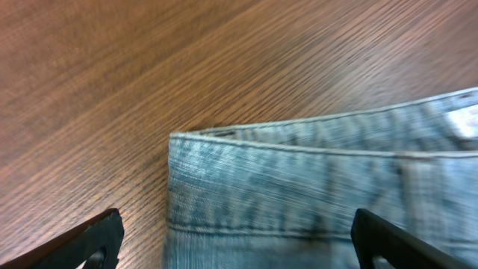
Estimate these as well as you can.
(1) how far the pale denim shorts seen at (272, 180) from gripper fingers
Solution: I'd put it at 1.8 inches.
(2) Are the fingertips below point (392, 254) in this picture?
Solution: No.
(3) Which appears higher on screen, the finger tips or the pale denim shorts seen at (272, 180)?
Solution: In the frame, the pale denim shorts seen at (272, 180) appears higher than the finger tips.
